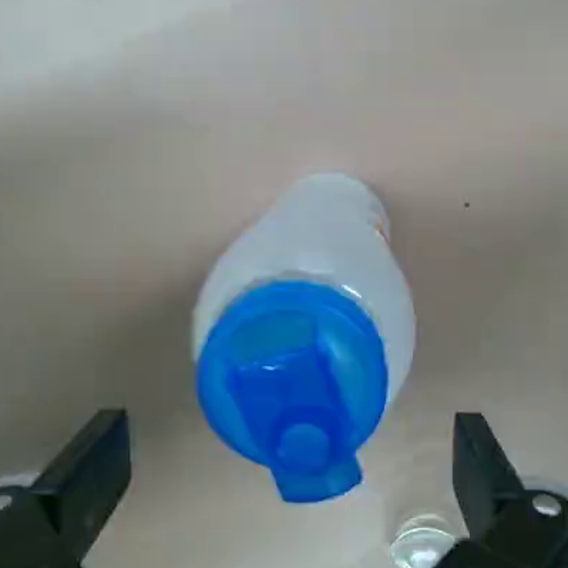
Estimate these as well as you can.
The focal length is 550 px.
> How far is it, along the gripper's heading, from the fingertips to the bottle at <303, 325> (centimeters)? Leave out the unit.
2.1
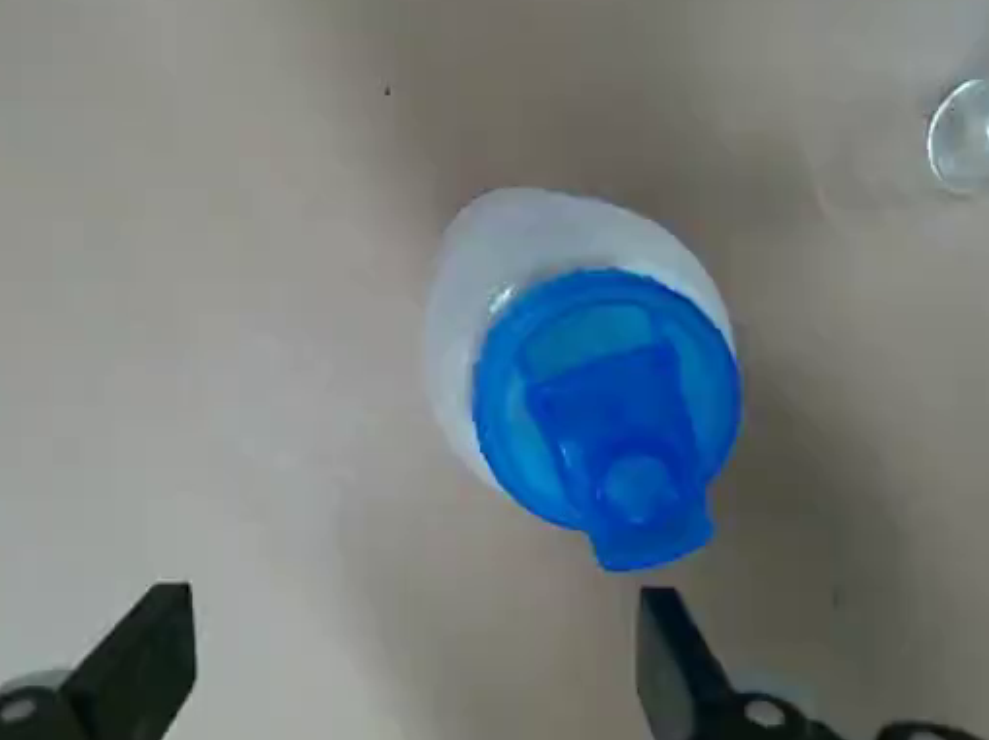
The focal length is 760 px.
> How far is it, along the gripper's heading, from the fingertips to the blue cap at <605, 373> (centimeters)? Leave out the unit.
1.5
